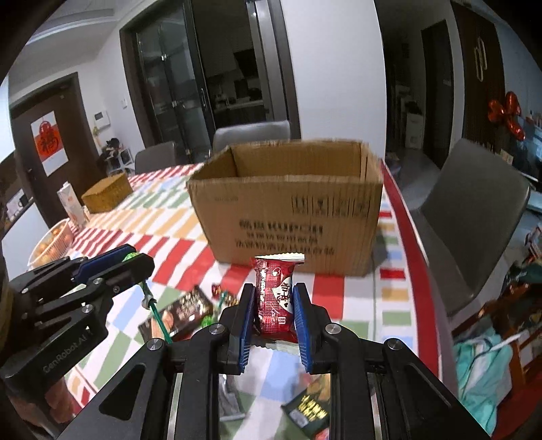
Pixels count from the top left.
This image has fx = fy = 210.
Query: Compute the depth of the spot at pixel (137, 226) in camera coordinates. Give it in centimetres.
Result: Roughly 48.6 centimetres.
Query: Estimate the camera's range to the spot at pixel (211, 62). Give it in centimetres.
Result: 266.1 centimetres.
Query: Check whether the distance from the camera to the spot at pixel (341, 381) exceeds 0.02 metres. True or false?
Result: true
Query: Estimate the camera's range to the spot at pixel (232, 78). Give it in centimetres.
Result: Roughly 298.4 centimetres.
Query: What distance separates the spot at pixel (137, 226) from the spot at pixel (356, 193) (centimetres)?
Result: Straight line: 54.4 centimetres.
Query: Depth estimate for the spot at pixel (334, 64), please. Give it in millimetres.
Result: The depth is 941 millimetres.
